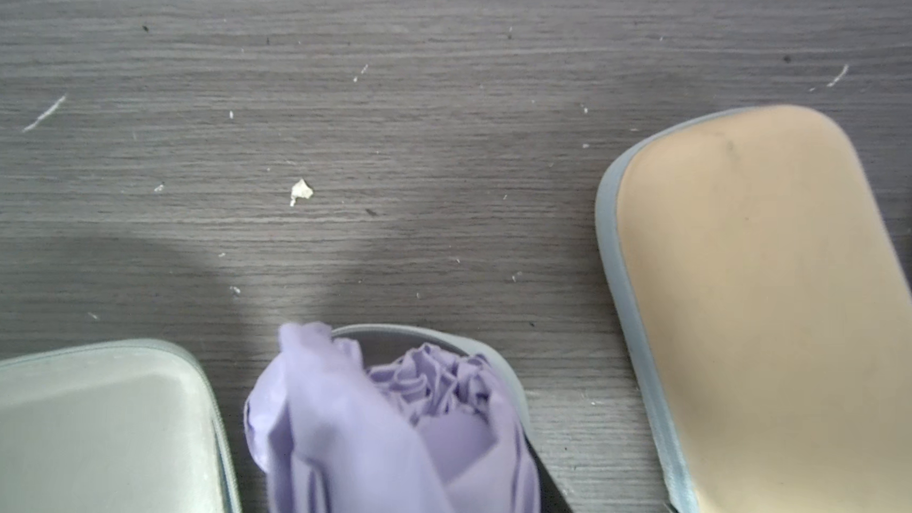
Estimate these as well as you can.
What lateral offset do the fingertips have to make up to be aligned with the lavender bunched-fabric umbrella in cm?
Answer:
left: 0.8 centimeters
